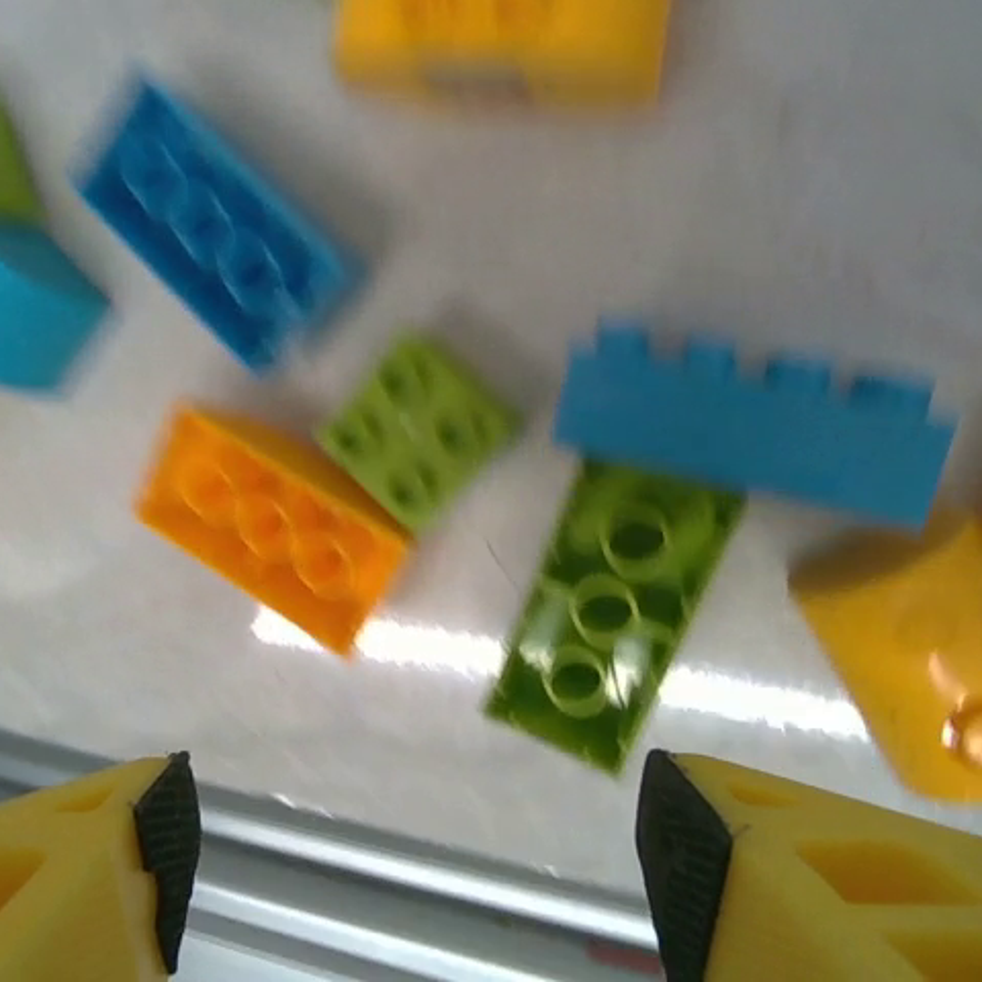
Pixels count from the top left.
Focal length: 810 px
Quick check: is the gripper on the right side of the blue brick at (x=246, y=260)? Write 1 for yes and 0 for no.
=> 1
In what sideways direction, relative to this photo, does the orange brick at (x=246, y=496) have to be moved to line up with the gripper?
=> Right.
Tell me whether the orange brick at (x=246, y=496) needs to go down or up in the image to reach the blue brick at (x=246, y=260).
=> Up.
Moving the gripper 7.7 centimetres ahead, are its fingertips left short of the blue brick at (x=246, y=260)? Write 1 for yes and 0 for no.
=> 1
